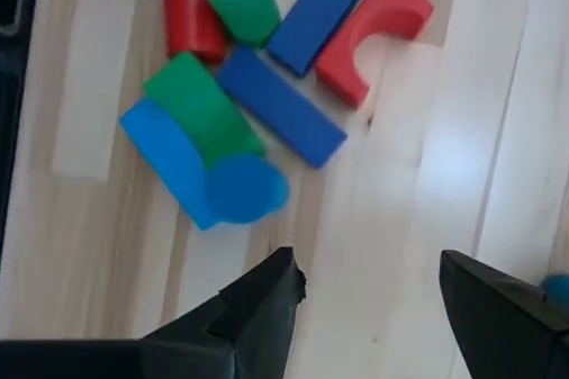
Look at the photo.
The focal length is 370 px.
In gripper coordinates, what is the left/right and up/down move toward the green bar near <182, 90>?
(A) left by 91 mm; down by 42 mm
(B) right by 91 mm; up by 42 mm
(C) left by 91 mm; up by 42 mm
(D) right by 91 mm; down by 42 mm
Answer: (C) left by 91 mm; up by 42 mm
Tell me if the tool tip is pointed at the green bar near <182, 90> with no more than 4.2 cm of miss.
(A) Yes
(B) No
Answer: (B) No
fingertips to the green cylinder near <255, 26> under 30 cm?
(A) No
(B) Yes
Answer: (B) Yes
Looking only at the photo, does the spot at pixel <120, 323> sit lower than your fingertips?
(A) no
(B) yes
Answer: (B) yes
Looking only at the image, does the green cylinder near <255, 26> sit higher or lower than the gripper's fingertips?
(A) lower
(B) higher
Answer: (B) higher
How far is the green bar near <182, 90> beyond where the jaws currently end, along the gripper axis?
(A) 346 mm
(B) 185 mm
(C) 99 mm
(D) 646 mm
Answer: (C) 99 mm
